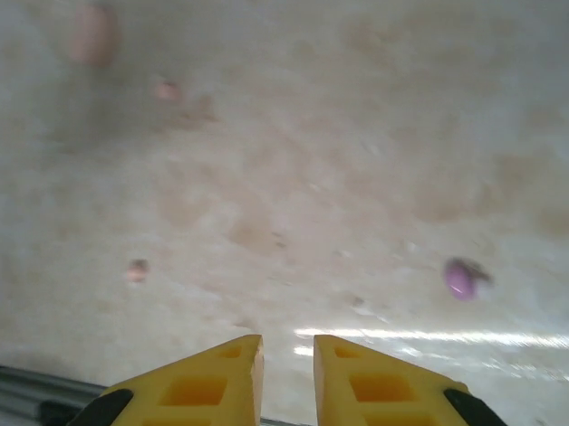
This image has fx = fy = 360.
Q1. Tell me how far into the scene pixel (380,332) sits, measured from the camera.
A: 412 mm B: 671 mm C: 254 mm
A1. C

Q2. How far off is pixel (554,374) from whoever took this picture?
A: 45 mm B: 124 mm C: 205 mm D: 75 mm
A2. C

Q3. Depth check: which is nearer the camera, pixel (553,219) or pixel (287,85)?
A: pixel (287,85) B: pixel (553,219)
A3. B

Q4. Distance of pixel (171,127) from the lens?
A: 335 mm B: 218 mm C: 141 mm
A4. A

Q5. Measured from the camera, is pixel (363,397) farther than pixel (49,84)?
A: Yes B: No
A5. B

Q6. Report the point-to-point distance between pixel (363,397) and pixel (554,374).
A: 203 mm B: 117 mm
A6. A

